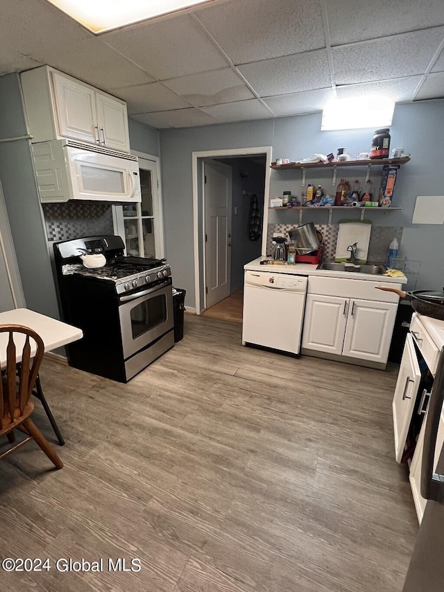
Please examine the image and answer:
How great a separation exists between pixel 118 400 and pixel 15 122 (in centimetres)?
227

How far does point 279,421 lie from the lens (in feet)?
6.45

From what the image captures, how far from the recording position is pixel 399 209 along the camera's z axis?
2613 millimetres

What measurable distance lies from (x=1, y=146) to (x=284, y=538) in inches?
128

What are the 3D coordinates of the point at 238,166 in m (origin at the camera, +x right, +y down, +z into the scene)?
(0.26, -2.05, 4.43)

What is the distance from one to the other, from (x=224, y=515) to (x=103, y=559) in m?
0.55

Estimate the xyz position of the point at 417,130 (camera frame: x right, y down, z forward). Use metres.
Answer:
(1.75, -1.48, 2.50)

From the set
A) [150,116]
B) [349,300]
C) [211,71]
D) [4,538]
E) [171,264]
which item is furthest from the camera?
[171,264]

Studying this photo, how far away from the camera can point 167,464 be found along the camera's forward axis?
163 centimetres

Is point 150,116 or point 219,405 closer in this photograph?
point 219,405

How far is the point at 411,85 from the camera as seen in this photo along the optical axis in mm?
2115

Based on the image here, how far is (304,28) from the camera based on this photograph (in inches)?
58.7

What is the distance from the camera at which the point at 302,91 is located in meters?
2.26

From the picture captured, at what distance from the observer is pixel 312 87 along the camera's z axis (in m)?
2.17

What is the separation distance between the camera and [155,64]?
186cm

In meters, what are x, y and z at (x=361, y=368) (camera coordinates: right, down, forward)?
(1.30, 0.68, 2.61)

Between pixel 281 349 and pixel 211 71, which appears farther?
pixel 281 349

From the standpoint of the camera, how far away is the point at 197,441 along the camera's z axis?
1791mm

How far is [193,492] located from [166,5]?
2435 mm

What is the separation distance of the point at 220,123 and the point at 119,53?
1633 mm

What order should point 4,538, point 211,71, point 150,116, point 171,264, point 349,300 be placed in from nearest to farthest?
point 4,538, point 211,71, point 349,300, point 150,116, point 171,264

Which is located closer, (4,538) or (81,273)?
(4,538)

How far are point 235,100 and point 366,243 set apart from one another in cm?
184
